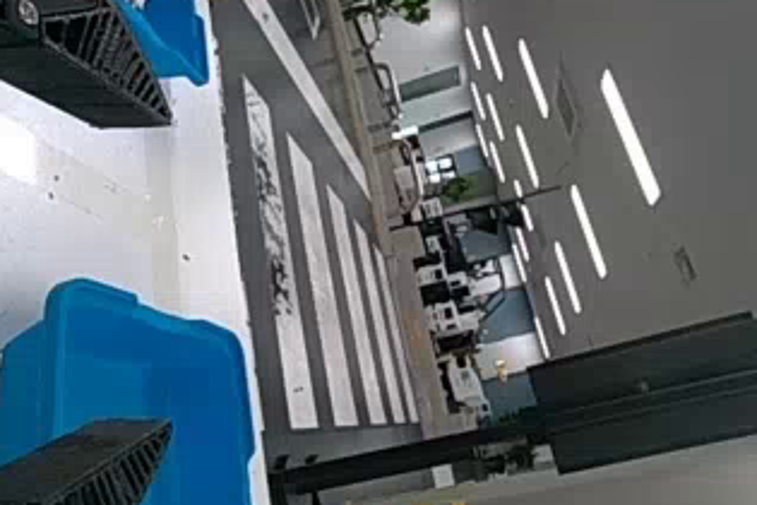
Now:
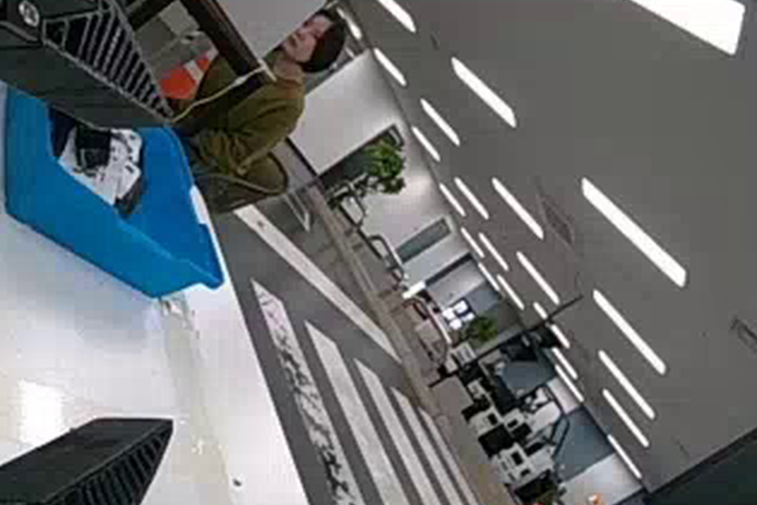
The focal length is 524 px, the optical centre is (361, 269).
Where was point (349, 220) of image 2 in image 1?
[361, 38]
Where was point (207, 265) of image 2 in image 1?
[195, 63]
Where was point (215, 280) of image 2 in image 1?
[200, 78]
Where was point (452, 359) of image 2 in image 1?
[420, 210]
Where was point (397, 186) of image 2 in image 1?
[421, 16]
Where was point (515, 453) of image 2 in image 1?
[448, 308]
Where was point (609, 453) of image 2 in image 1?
[530, 331]
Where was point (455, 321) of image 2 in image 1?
[435, 174]
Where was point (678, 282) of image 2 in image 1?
[650, 201]
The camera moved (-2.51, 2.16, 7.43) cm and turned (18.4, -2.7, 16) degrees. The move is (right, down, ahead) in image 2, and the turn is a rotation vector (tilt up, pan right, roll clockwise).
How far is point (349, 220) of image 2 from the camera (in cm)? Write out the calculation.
In image 1: (361, 38)
Lens distortion: small
With the camera's turn undone = (361, 38) rotated by (-18.4, 2.7, -16) degrees = (348, 222)
Shift in y = 222 - 220 = 2 px, too small to triangulate
Depth ≈ 775.2 cm
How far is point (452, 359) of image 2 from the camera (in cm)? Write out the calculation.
In image 1: (420, 210)
Lens distortion: small
With the camera's turn undone = (420, 210) rotated by (-18.4, 2.7, -16) degrees = (451, 360)
Shift in x = 451 - 452 = -1 px, too small to triangulate
Depth ≈ 784.2 cm
